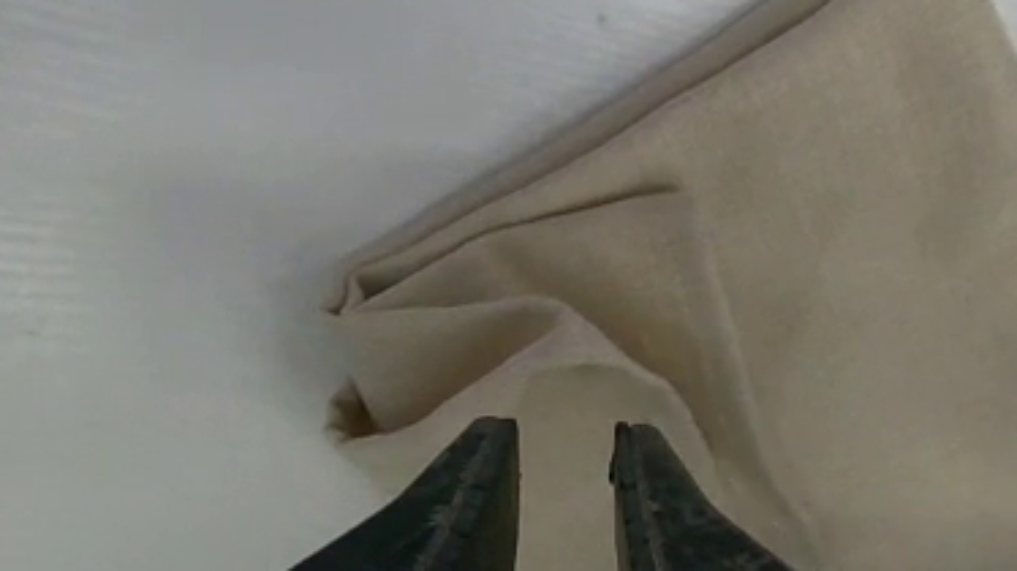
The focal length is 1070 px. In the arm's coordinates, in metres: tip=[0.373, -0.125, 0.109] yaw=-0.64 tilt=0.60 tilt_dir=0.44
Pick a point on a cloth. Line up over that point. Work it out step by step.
Cloth: at (811, 254)
Spot straight below the gripper: (453, 261)
Offset right in the image: about 0.088 m
Offset up in the image: about -0.009 m
Image right, in the arm's axes = (cos(yaw), sin(yaw)) = (cos(-0.64), sin(-0.64)) = (0.802, -0.597)
Image up, in the arm's axes = (-sin(yaw), cos(yaw)) = (0.597, 0.802)
Move = offset right * image right + offset up * image up = 0.088 * (0.802, -0.597) + (-0.009) * (0.597, 0.802) = (0.065, -0.060) m
Target = tip + move = (0.373, -0.125) + (0.065, -0.060) = (0.438, -0.185) m
Length of the move = sqrt(0.065^2 + (-0.060)^2) = 0.088 m
Lined up already (within 0.02 m)? 0.088 >= 0.02, so no
